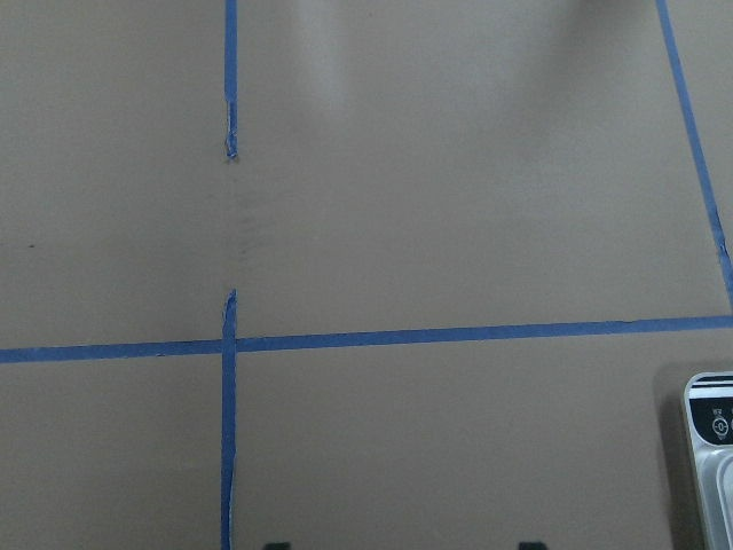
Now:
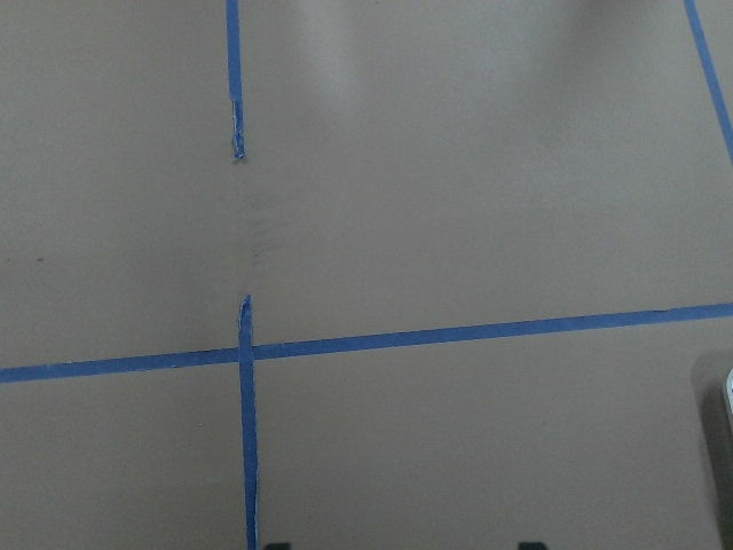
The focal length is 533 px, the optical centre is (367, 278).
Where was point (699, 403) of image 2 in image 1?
[658, 412]
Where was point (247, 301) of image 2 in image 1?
[233, 295]
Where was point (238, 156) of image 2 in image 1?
[230, 155]
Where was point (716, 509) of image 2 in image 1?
[670, 512]
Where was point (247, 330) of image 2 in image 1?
[231, 323]
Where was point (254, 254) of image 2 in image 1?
[241, 251]
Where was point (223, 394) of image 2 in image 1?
[205, 384]
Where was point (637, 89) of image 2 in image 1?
[615, 111]
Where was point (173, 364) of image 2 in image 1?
[157, 353]
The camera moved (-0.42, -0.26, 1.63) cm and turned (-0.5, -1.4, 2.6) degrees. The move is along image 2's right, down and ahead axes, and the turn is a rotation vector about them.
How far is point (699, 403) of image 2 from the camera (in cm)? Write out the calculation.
In image 1: (658, 412)
Lens distortion: small
Corrected for the turn = (658, 412) rotated by (0.5, 1.4, -2.6) degrees = (680, 395)
Shift in x = 680 − 699 = -19 px
Pixels from centre = 680 − 367 = 313 px
Depth = (focal length × move right − pixels from centre × move ahead) / shift = (533 × (-0.42) − 313 × 1.63) / (-19) = (-223.86 − 510.19) / (-19) = -734.05 / (-19) = 38.6 cm
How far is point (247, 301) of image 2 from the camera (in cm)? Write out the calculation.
In image 1: (233, 295)
Lens distortion: small
Corrected for the turn = (233, 295) rotated by (0.5, 1.4, -2.6) degrees = (248, 296)
Shift in y = 296 − 301 = -5 px, too small to triangulate
Estimated depth ≈ 38.4 cm
